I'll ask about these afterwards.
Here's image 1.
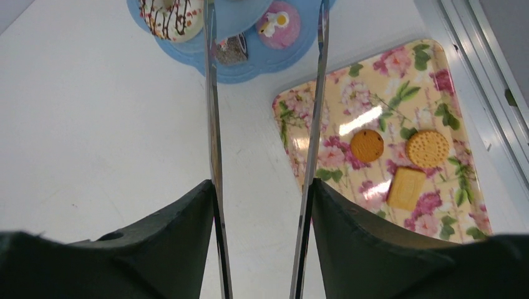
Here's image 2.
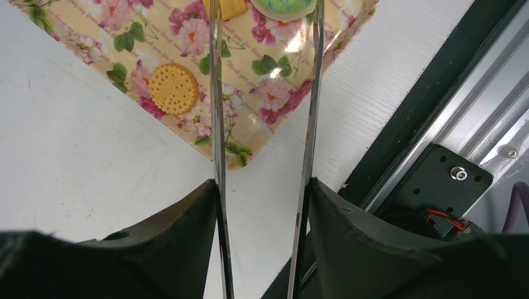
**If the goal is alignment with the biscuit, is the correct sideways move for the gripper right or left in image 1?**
right

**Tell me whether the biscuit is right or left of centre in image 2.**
left

